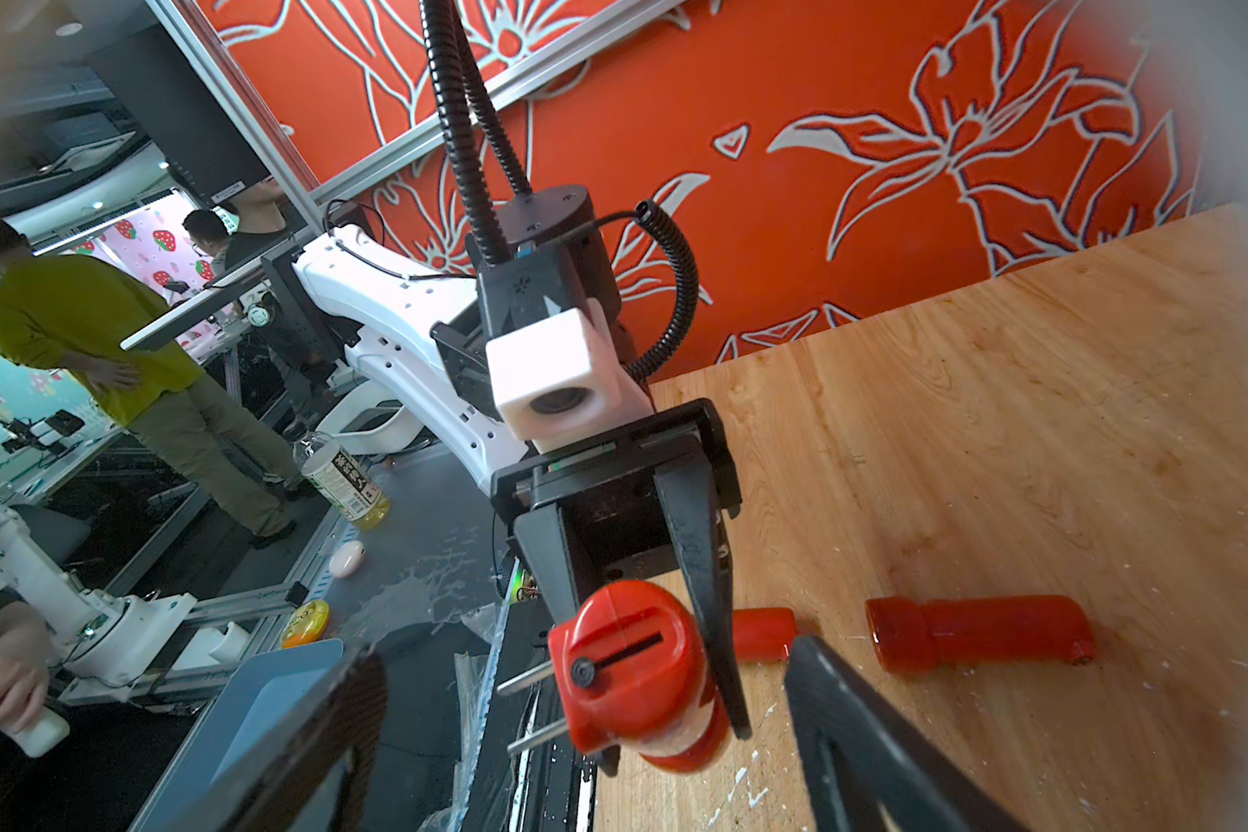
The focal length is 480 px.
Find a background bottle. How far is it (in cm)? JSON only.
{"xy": [346, 480], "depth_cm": 74.9}
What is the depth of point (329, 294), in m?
0.417
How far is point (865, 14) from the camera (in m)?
0.521
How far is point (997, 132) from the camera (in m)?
0.567
